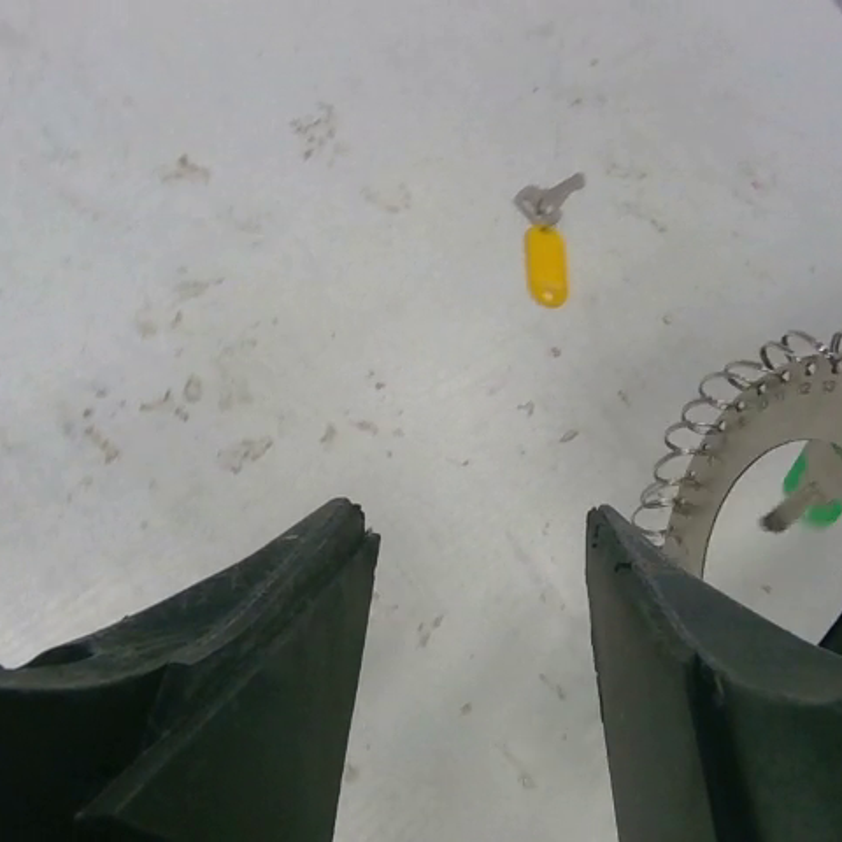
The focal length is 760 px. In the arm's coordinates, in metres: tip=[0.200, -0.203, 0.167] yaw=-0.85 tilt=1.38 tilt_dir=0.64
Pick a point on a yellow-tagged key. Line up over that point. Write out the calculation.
Yellow-tagged key: pixel (542, 237)
Where the gripper would land: (315, 654)
Error right in the picture ≈ 0.091 m
Error up in the picture ≈ 0.220 m
Picture right, in the arm's axes = (cos(yaw), sin(yaw)) = (cos(-0.85), sin(-0.85)) = (0.660, -0.751)
Picture up, in the arm's axes = (-sin(yaw), cos(yaw)) = (0.751, 0.660)
Move = error right * picture right + error up * picture up = 0.091 * (0.660, -0.751) + 0.220 * (0.751, 0.660) = (0.225, 0.077) m
Target = tip + move = (0.200, -0.203) + (0.225, 0.077) = (0.425, -0.126) m
Length of the move = sqrt(0.225^2 + 0.077^2) = 0.238 m
Lined up already (within 0.02 m)? 0.238 >= 0.02, so no
